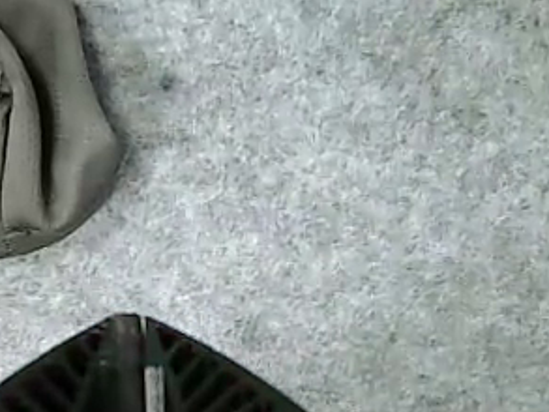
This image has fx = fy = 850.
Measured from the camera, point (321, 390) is 23.6 cm away.
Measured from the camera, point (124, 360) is 12.0 cm away.
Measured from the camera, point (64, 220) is 18.5 cm away.
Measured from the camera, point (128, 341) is 12.3 cm away.
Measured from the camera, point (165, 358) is 12.0 cm away.
